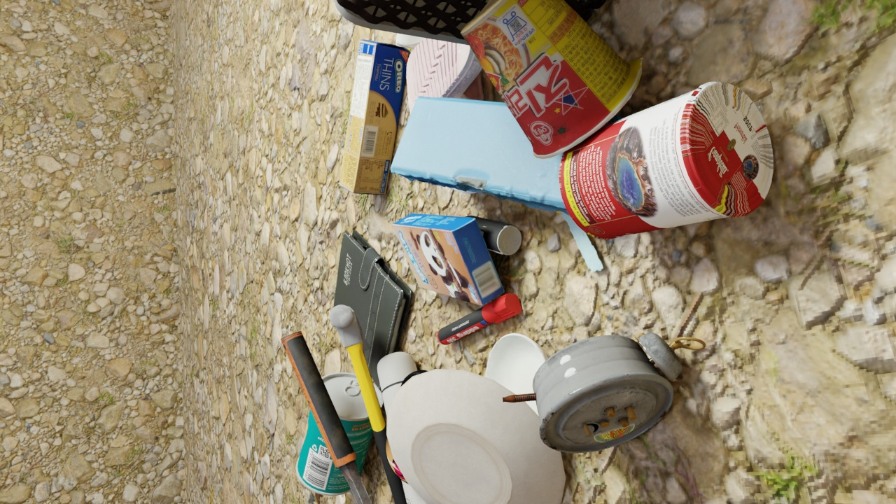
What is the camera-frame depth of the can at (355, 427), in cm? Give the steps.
Edge pixels: (352, 373), (324, 495)
True size across the line of sight: about 18.2 cm
Size in pixels = sqrt((352 - 324)^2 + (495 - 373)^2) = 125 px
Focal length: about 640 px
Distance = focal length * true size / size in pixels = 640 * 18.2 / 125 = 93.2 cm
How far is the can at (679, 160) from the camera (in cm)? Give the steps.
Edge pixels: (566, 211), (767, 126)
True size across the line of sight: about 15.3 cm
Size in pixels = sqrt((767 - 566)^2 + (211 - 126)^2) = 218 px
Distance = focal length * true size / size in pixels = 640 * 15.3 / 218 = 44.9 cm
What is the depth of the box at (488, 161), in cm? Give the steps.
Edge pixels: (391, 167), (566, 207)
True size across the line of sight: about 17.1 cm
Size in pixels = sqrt((566 - 391)^2 + (207 - 167)^2) = 180 px
Distance = focal length * true size / size in pixels = 640 * 17.1 / 180 = 60.8 cm
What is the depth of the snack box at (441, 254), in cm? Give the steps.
Edge pixels: (433, 214), (474, 305)
True size across the line of sight: about 11.0 cm
Size in pixels = sqrt((474 - 433)^2 + (305 - 214)^2) = 100 px
Distance = focal length * true size / size in pixels = 640 * 11.0 / 100 = 70.4 cm
